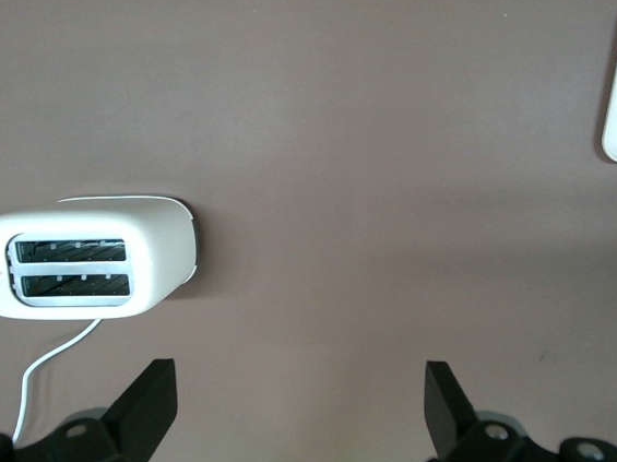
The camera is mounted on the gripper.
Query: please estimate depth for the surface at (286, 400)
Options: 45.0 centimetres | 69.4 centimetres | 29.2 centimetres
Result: 69.4 centimetres
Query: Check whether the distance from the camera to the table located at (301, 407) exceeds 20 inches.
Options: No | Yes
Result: Yes
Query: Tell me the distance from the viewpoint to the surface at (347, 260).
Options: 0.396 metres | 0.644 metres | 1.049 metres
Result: 0.644 metres
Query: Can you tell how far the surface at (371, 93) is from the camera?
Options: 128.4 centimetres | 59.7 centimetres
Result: 59.7 centimetres
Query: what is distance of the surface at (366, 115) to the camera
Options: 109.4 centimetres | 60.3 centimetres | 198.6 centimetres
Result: 60.3 centimetres
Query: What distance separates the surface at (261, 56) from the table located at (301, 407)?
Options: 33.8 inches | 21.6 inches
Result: 21.6 inches
